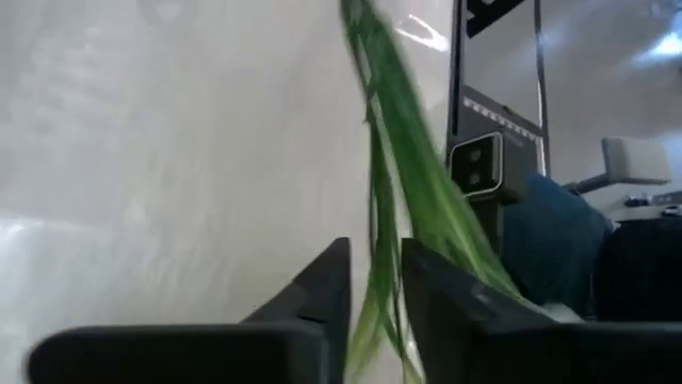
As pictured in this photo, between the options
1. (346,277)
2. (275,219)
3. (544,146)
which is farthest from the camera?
(544,146)

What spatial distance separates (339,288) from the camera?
0.074 meters

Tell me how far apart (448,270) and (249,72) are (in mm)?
174

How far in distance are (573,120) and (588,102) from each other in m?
0.322

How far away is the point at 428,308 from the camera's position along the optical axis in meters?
0.081

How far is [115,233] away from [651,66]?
4.552 m

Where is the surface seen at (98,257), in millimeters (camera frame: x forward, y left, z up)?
(150, 108, -27)

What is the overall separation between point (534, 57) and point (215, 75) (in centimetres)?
252.5

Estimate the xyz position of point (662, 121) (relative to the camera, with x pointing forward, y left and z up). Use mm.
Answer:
(3119, -2906, 680)

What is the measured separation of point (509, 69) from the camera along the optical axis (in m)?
2.013

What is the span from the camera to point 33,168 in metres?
0.145

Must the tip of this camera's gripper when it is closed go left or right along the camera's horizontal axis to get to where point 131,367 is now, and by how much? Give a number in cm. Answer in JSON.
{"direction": "left", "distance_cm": 3.3}

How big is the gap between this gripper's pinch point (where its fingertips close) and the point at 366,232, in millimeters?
117

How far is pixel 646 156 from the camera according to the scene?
29.25 inches

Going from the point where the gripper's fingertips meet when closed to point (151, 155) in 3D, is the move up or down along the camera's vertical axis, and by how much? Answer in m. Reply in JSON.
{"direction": "up", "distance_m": 0.039}

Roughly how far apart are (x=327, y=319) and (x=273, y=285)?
0.134m

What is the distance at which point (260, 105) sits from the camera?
20.5cm

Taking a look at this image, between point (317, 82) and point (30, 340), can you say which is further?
point (317, 82)

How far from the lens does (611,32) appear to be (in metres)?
2.984

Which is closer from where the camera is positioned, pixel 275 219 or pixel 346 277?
pixel 346 277

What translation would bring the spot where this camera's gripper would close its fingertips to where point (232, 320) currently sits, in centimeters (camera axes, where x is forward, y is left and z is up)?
(6.4, 6.6, -4.4)

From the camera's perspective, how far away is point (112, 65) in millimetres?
168

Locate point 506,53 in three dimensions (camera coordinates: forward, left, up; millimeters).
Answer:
(2038, -967, 842)

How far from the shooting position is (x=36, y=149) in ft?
0.482

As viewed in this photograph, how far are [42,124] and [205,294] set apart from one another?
10.4 centimetres

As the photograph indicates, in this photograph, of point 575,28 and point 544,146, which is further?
point 575,28

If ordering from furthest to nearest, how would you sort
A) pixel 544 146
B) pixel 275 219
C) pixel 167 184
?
pixel 544 146, pixel 275 219, pixel 167 184
